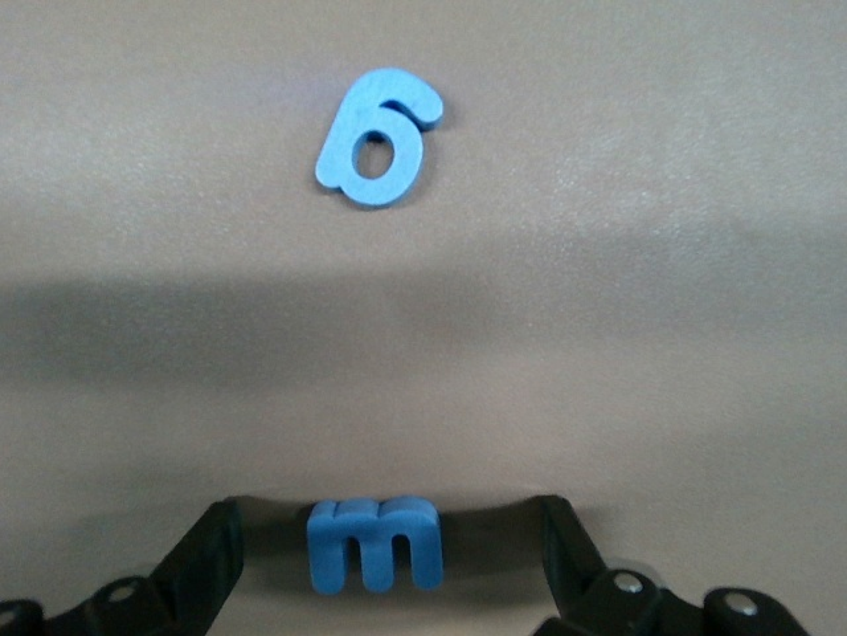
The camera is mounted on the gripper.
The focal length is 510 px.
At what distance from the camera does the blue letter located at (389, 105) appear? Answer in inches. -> 4.9in
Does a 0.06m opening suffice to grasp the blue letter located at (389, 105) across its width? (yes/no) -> yes
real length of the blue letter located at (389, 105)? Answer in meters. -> 0.033m
